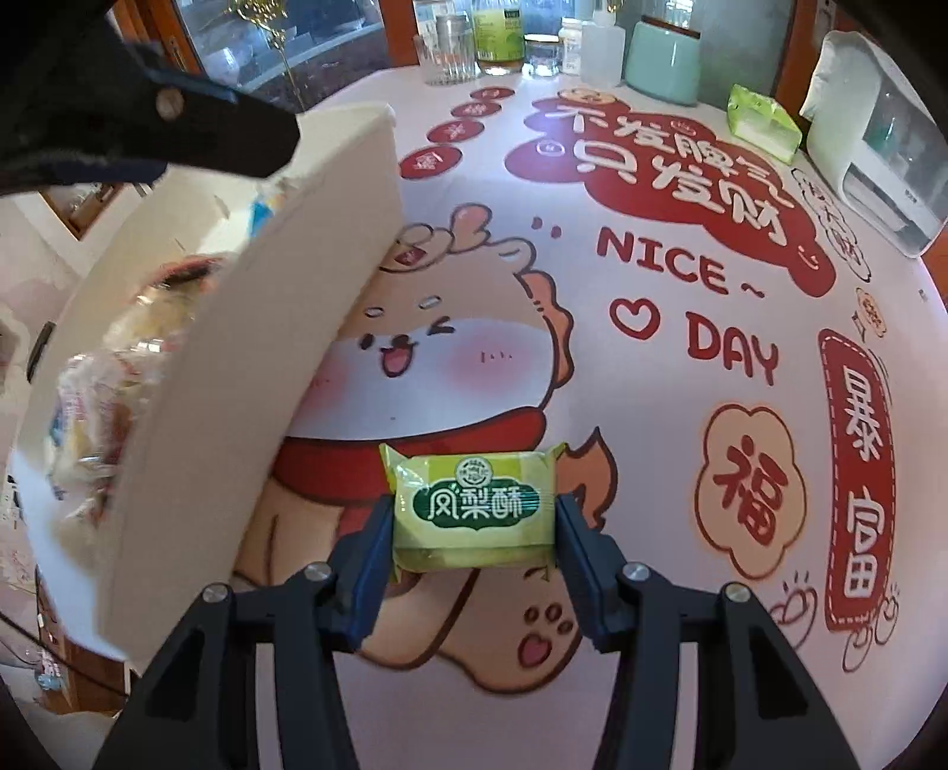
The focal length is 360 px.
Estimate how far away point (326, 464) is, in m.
0.16
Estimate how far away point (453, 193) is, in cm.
22.7
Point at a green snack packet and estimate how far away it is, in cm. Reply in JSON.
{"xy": [466, 512], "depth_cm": 10.6}
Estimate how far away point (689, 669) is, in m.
0.11
